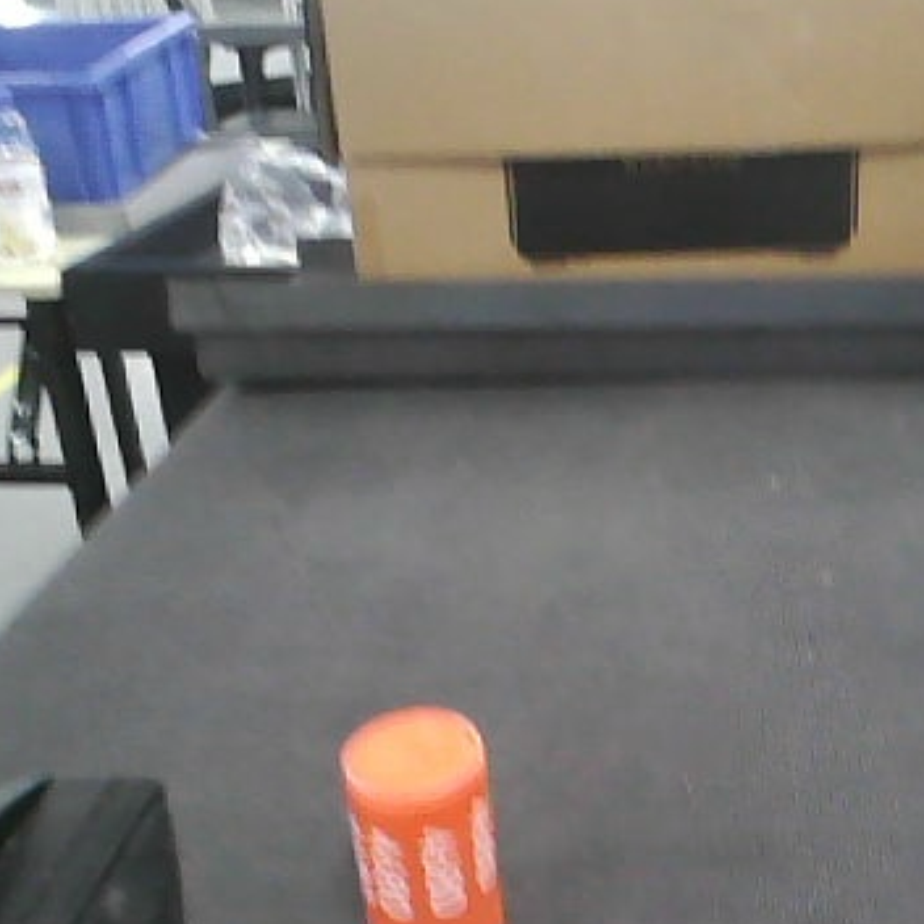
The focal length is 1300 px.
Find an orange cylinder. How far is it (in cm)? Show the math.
Location: (416, 765)
Edge pixels: (355, 853), (493, 836)
Span in the image = sqrt((493 - 355)^2 + (853 - 836)^2) = 139 px
Actual span: about 4.6 cm
Depth = focal length * actual span / span in the image = 1300 * 4.6 / 139 = 43.0 cm
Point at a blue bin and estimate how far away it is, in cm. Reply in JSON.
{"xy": [106, 93], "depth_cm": 151.9}
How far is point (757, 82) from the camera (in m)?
0.875
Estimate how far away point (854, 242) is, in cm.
93.2
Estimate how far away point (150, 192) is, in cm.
162.4
